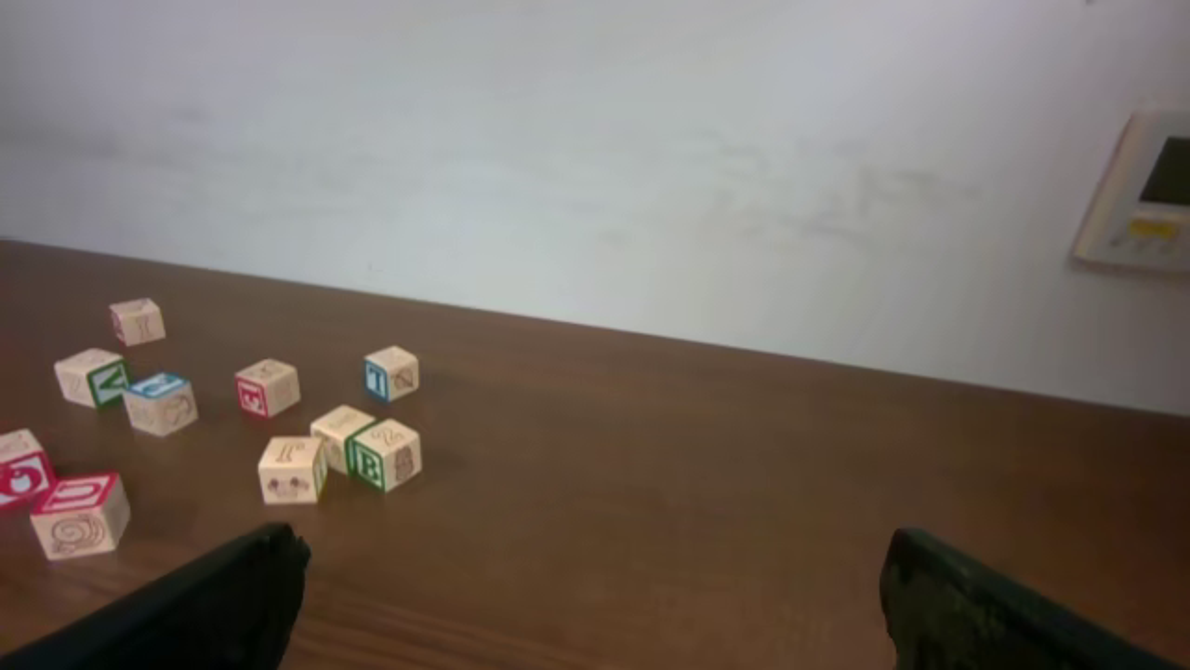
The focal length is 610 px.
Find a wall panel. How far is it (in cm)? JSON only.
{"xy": [1144, 188], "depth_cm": 50.5}
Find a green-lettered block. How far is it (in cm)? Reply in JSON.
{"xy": [383, 453], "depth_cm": 37.7}
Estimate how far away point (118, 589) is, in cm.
30.5
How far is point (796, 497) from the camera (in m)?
0.420
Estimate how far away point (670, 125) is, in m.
0.557
